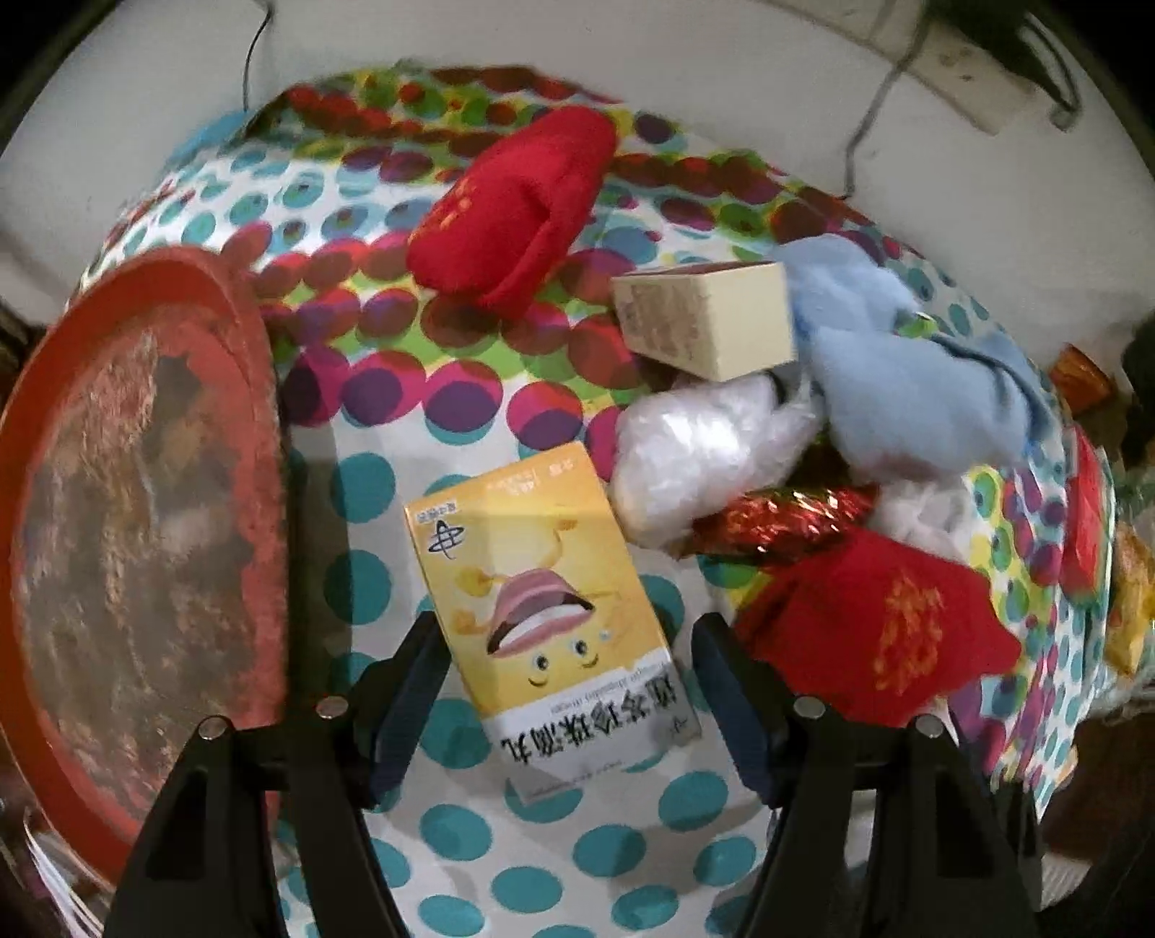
For the yellow box @ (555, 639), the width is 4.9 centimetres.
The yellow box @ (555, 639) sits 10.3 centimetres from the camera.
